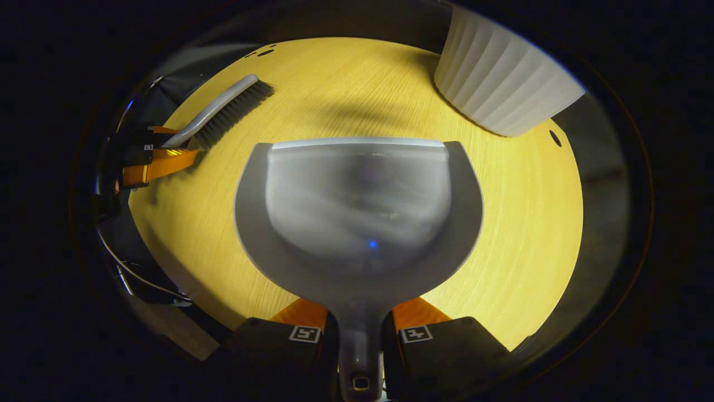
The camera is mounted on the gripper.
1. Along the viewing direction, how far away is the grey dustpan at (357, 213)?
16 cm.
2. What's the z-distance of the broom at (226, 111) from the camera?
16 cm.
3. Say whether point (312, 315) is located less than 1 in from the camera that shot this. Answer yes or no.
No.
